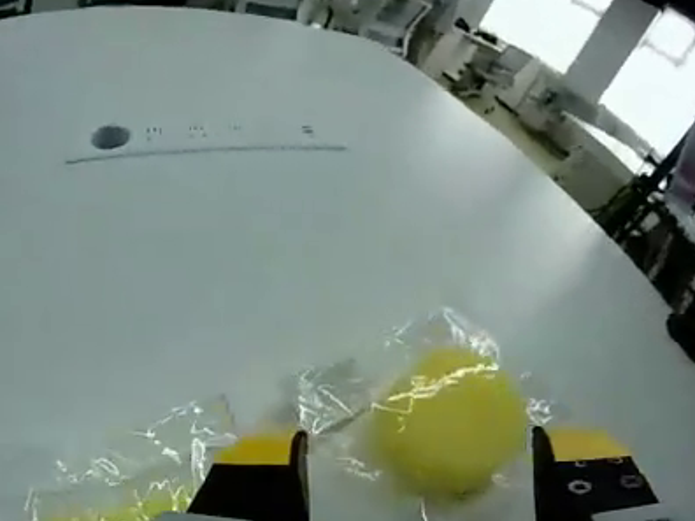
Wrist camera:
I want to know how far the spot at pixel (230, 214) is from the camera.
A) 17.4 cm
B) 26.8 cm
B) 26.8 cm
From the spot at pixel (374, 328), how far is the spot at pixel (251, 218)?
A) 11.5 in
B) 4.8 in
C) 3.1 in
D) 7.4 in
B) 4.8 in
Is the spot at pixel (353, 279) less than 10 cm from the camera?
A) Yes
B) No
B) No
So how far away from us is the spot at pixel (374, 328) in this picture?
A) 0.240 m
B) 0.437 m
A) 0.240 m
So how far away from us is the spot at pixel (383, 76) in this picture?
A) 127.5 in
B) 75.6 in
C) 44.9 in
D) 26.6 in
D) 26.6 in
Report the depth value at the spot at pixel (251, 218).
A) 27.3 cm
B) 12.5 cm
A) 27.3 cm
